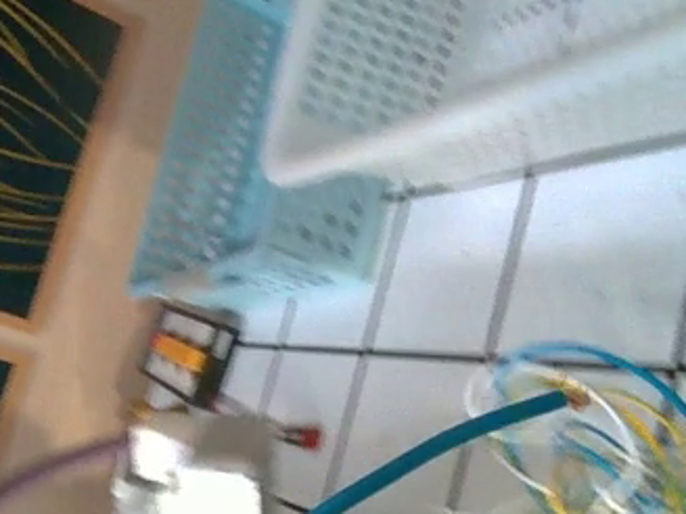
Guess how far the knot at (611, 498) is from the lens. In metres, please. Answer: 0.331 meters.
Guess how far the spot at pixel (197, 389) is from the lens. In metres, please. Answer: 0.620 meters.
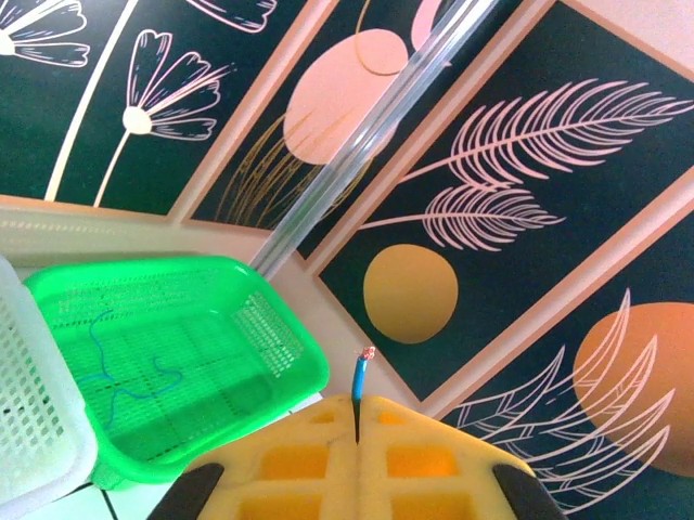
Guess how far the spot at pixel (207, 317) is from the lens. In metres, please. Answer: 0.703 meters.
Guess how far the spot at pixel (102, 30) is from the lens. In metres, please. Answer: 0.408 meters.
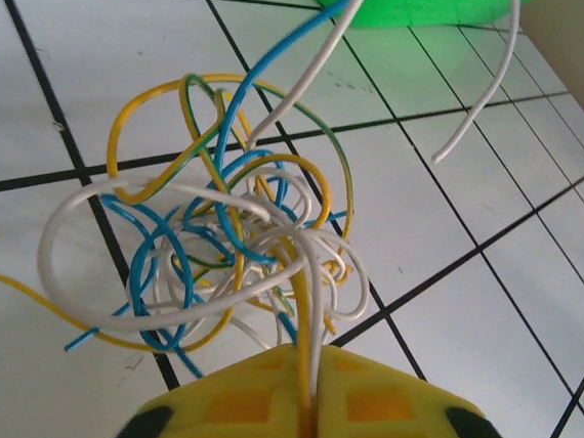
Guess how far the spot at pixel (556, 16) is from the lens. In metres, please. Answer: 0.559 meters.
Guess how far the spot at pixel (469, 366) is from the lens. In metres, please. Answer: 0.201 meters.
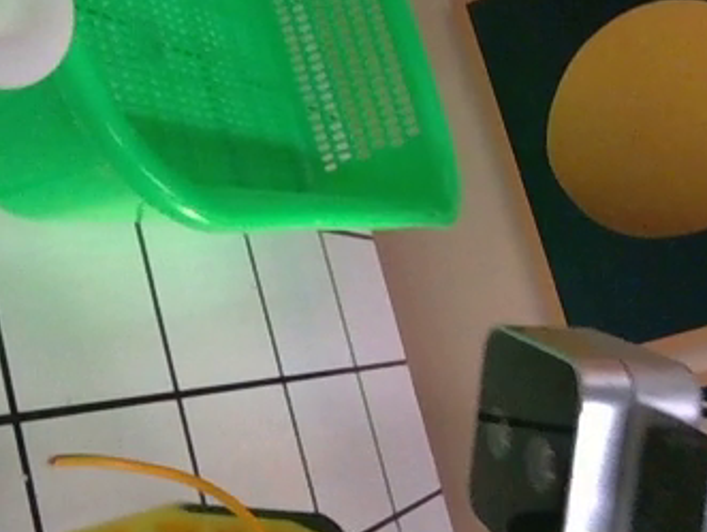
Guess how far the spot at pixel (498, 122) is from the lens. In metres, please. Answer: 0.710 meters.
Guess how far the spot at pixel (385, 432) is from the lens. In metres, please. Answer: 0.580 meters.
